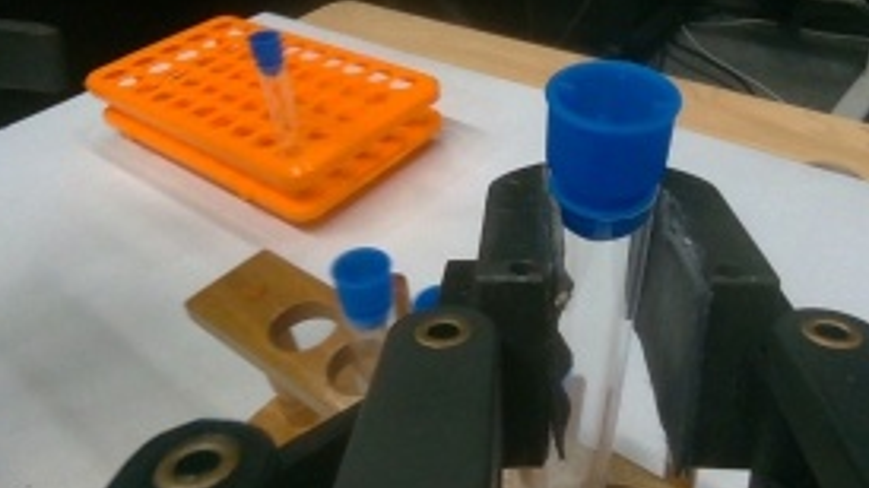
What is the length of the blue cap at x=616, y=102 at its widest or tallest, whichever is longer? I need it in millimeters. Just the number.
19

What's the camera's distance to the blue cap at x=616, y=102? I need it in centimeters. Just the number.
7.3

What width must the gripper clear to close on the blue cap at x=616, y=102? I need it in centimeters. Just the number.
1.3

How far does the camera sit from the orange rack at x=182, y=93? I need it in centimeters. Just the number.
45.6

